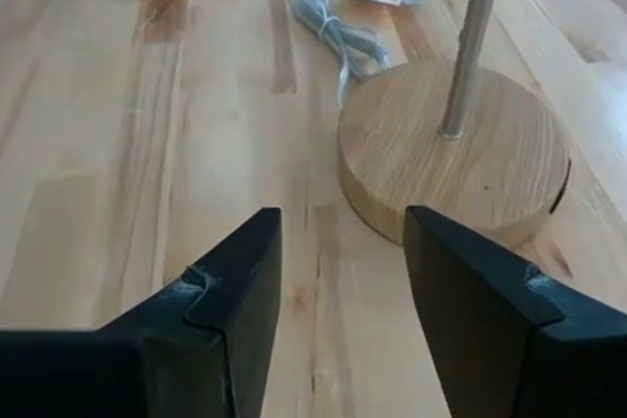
Question: Check the distance from my fingertips to the disc at (488, 177).
Answer: 19.5 centimeters

